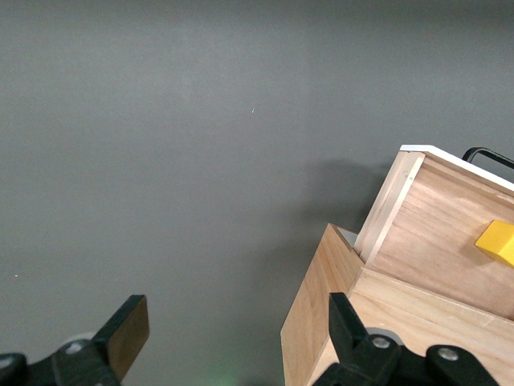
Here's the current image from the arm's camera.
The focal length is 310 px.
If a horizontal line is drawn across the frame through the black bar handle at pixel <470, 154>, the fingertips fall below it.
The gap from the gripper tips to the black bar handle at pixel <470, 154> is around 41.3 centimetres.
